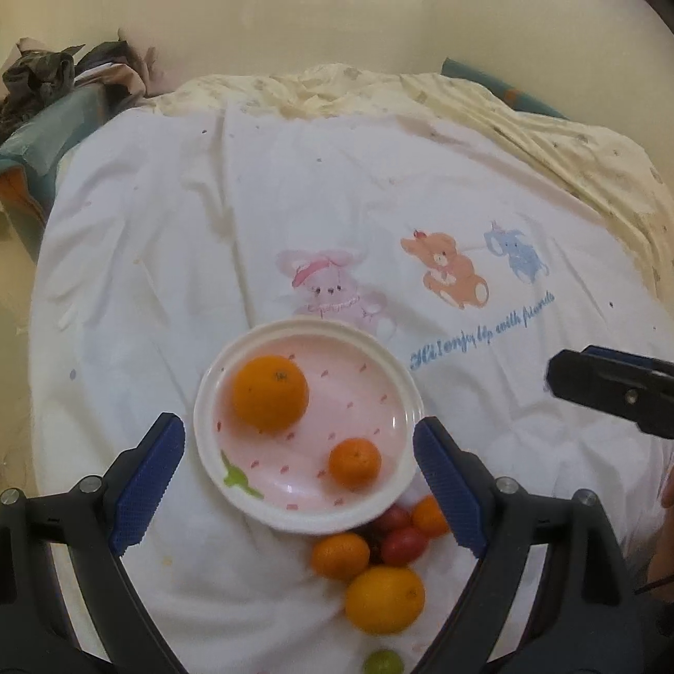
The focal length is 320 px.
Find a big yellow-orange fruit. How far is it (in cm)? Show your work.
Location: (271, 394)
Endpoints: (270, 355), (270, 432)
Size in the image = 432 − 355 = 77 px
Physical size ≈ 6.3 cm
Distance from the camera = focal length × physical size ÷ size in the image = 320 × 6.3 ÷ 77 = 26.2 cm
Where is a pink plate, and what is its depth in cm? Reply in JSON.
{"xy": [277, 478], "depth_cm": 24.8}
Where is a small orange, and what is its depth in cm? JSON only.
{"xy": [337, 558], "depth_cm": 18.8}
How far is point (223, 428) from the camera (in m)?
0.259
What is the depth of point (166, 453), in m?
0.093
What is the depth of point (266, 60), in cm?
106.1
